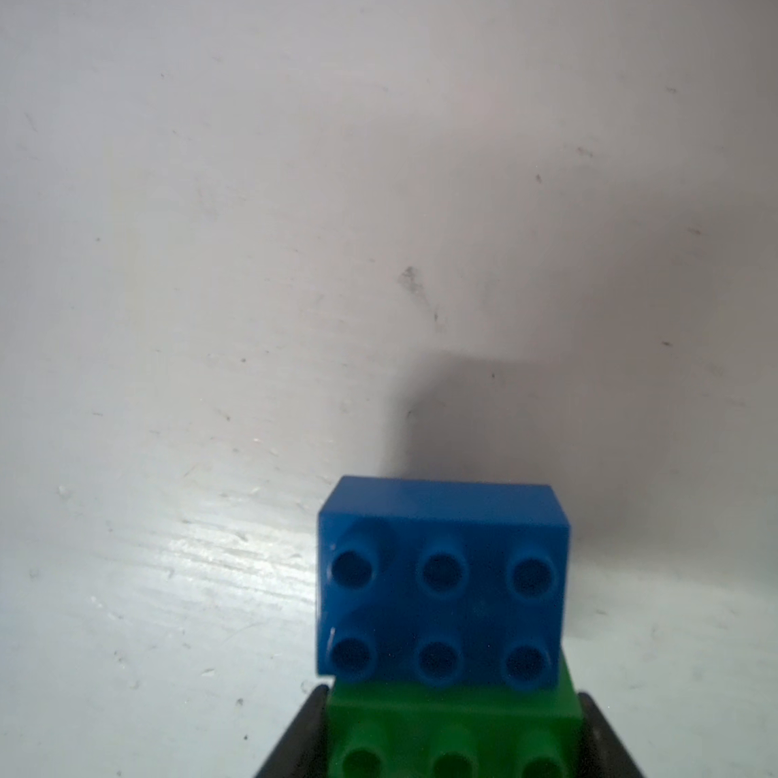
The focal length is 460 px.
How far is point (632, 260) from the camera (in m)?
0.114
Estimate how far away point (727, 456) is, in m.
0.120
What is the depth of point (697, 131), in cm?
11.1
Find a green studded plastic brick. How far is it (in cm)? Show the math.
Position in the image: (403, 731)
Endpoints: (327, 719), (582, 719)
Apparent size = 582 − 327 = 255 px
Physical size ≈ 4.3 cm
Distance from the camera = focal length × physical size ÷ apparent size = 460 × 4.3 ÷ 255 = 7.8 cm
